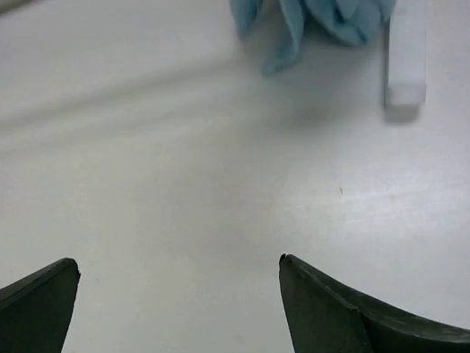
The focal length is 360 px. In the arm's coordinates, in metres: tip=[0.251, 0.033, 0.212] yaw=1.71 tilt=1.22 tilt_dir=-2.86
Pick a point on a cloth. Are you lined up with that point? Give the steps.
Cloth: pixel (352, 22)
Where the gripper would land, going straight down: (265, 302)
Error right in the picture ≈ 0.107 m
Error up in the picture ≈ 0.244 m
Picture right, in the arm's axes = (cos(yaw), sin(yaw)) = (cos(1.71), sin(1.71)) = (-0.139, 0.990)
Picture up, in the arm's axes = (-sin(yaw), cos(yaw)) = (-0.990, -0.139)
Move = error right × picture right + error up × picture up = 0.107 × (-0.139, 0.990) + 0.244 × (-0.990, -0.139) = (-0.256, 0.072) m
Goal = tip + move = (0.251, 0.033) + (-0.256, 0.072) = (-0.005, 0.105) m
Distance to move = √((-0.256)² + 0.072²) = 0.266 m
Lined up (within 0.02 m)? 0.266 ≥ 0.02, so no
